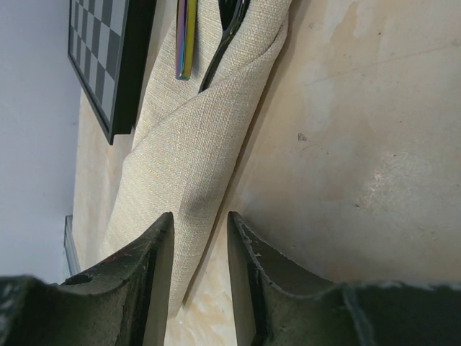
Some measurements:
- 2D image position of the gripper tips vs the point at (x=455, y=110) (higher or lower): Lower.
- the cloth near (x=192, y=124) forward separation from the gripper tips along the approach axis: 0.024 m.
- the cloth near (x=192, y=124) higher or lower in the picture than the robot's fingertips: Higher.
